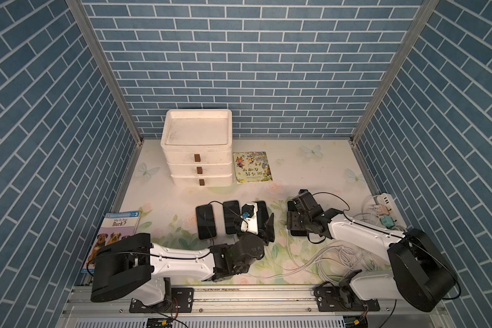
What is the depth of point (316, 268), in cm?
81.5
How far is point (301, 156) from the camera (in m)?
1.168
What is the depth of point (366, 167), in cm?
117.9
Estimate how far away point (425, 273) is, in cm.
43.3
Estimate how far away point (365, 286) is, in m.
0.595
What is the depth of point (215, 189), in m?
1.026
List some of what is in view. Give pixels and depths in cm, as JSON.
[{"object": "white power strip", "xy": [386, 199], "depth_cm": 98.0}, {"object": "colourful children's picture book", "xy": [251, 166], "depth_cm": 111.2}, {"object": "white three-drawer storage box", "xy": [196, 145], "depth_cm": 86.4}]
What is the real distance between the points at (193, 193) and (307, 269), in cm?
54.6
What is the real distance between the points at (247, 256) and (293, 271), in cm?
34.5
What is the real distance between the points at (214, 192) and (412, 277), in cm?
73.5
